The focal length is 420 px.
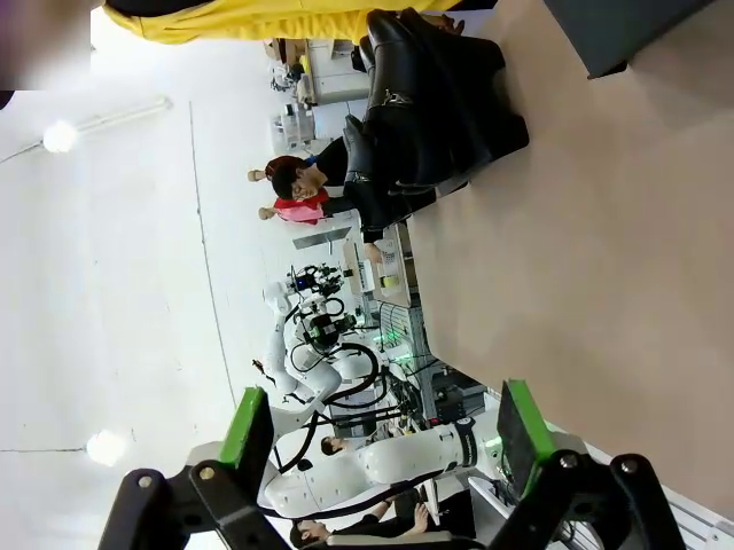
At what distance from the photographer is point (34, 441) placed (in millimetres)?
3708

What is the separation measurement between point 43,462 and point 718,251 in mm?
5936

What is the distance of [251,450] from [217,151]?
514.0 centimetres

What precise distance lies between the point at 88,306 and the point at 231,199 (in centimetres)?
217.5

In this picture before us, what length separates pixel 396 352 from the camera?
7.461 feet

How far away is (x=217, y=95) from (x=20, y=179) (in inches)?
112.51

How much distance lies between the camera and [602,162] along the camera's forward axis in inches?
14.21

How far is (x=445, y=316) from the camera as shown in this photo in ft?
3.220

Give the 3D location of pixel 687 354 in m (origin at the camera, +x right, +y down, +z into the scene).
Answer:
(0.280, 0.063, 0.284)

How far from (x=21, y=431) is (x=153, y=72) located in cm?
468.7

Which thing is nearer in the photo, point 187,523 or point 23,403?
point 187,523

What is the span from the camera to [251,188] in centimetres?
476.7

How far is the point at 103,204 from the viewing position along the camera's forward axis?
4240 millimetres

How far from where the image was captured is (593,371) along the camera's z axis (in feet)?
1.422

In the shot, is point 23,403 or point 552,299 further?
point 23,403

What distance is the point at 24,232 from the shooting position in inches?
153.26

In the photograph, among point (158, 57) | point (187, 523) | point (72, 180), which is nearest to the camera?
point (187, 523)

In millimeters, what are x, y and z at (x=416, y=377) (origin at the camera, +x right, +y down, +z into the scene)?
(250, 482, 2070)

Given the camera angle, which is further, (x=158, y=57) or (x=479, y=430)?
(x=158, y=57)

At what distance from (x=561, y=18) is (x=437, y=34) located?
0.827ft

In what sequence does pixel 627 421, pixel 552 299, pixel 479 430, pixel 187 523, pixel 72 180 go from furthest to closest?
pixel 72 180, pixel 479 430, pixel 552 299, pixel 627 421, pixel 187 523

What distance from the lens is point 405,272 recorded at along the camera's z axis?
2041 millimetres

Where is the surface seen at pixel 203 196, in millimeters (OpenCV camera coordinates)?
(-1951, -1027, 4615)
